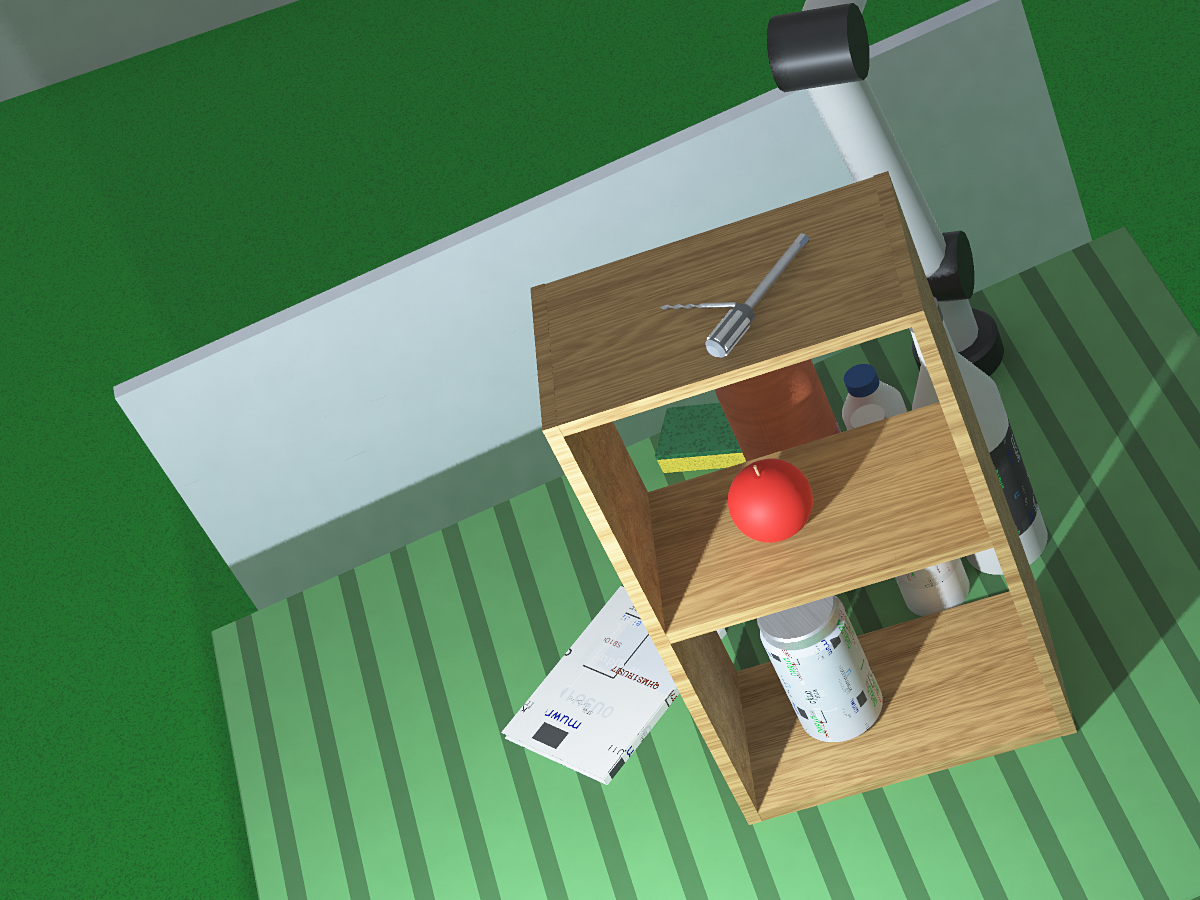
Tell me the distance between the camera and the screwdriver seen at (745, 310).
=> 1.90 metres
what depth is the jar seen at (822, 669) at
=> 2.19 metres
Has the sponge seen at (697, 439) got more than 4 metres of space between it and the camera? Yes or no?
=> no
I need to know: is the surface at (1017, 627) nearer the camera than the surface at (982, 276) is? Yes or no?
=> yes
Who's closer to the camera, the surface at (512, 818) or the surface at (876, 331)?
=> the surface at (876, 331)
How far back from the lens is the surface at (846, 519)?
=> 2.09 metres
